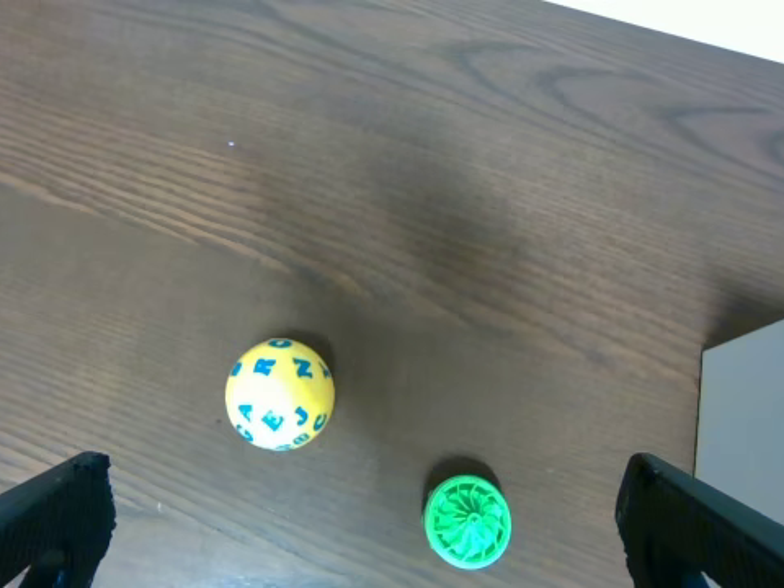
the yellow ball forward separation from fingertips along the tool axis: 17 cm.
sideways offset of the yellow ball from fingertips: 4 cm left.
